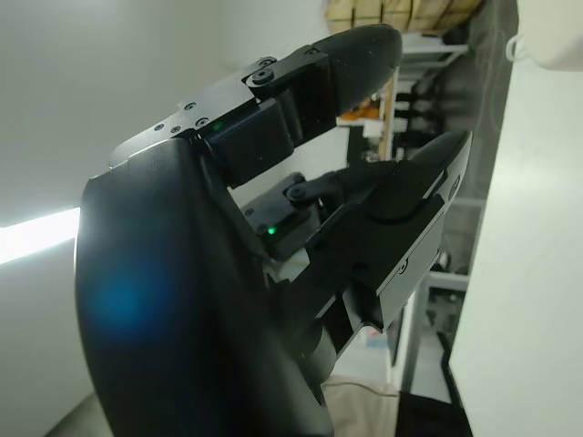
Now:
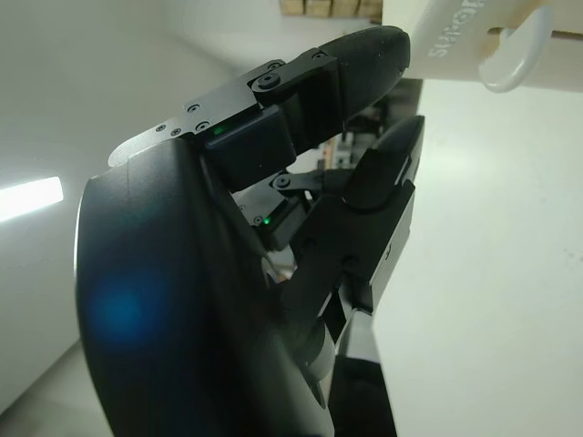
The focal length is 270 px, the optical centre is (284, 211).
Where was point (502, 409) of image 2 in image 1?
out of view
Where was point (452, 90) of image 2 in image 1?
[547, 95]
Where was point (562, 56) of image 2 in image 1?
out of view
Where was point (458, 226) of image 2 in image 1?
[572, 247]
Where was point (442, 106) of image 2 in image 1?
[535, 113]
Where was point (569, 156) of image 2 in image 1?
out of view
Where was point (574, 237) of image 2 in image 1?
out of view
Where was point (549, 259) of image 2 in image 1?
out of view
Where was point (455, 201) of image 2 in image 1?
[565, 218]
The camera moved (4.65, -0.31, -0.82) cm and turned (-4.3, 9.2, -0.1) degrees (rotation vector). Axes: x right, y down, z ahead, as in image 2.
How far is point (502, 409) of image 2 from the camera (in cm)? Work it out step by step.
Match in image 1: out of view, so can't triangulate
Depth by eye: about 26.7 cm
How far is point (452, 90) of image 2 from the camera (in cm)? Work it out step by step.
Match in image 1: (547, 95)
Lens distortion: too large to triangulate
Depth by eye: about 41.8 cm
